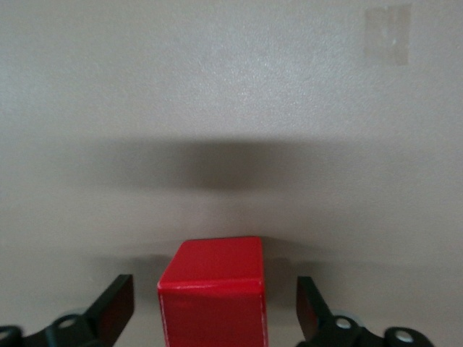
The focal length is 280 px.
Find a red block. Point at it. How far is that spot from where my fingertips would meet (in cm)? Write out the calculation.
Where the fingertips would meet: pixel (216, 282), depth ~ 16.4 cm
Red block: pixel (211, 294), depth ~ 12.2 cm
Forward = object depth - fingertip depth = 12.2 - 16.4 = -4.2 cm
Right of the fingertips ~ 0.1 cm
Down from the fingertips ~ -1.1 cm
Distance = sqrt(forward**2 + right**2 + down**2) = sqrt((-4.2)**2 + 0.1**2 + (-1.1)**2) = 4.3 cm
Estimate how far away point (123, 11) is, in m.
0.14
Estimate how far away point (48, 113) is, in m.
0.15
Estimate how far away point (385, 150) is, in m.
0.15
